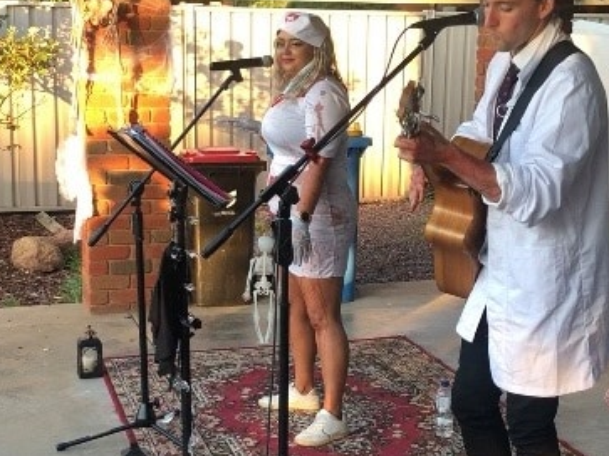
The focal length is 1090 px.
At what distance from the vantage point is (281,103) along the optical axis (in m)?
4.45

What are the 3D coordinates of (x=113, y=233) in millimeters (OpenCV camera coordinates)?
(-1170, 36, 6674)

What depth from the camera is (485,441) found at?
318 centimetres

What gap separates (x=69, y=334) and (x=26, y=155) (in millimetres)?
3967

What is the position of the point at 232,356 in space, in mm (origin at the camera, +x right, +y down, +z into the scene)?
(-390, 694, 5894)

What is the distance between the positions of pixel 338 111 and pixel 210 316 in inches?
110

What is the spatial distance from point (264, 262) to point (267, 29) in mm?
5413

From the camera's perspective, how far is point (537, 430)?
3016 millimetres

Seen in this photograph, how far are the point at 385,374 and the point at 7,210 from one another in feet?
17.7

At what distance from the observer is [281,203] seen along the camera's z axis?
9.97 feet

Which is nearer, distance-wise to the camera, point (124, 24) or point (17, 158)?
point (124, 24)

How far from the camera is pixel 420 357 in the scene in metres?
5.91

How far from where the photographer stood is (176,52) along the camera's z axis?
10.6 meters

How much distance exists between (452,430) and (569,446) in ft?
1.64

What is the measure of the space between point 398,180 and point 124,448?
7478 millimetres

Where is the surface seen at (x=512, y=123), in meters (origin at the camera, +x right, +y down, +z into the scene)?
(0.56, -0.28, 2.95)

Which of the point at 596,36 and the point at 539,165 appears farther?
the point at 596,36

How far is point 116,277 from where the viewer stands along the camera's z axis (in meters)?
6.74

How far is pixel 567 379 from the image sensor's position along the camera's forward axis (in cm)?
292

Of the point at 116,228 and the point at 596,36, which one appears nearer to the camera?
the point at 116,228

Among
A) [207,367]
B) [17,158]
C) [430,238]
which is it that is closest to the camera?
[430,238]

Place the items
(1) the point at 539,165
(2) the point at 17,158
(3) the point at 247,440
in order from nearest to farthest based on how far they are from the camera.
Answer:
(1) the point at 539,165 < (3) the point at 247,440 < (2) the point at 17,158

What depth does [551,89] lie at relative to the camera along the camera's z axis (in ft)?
9.29
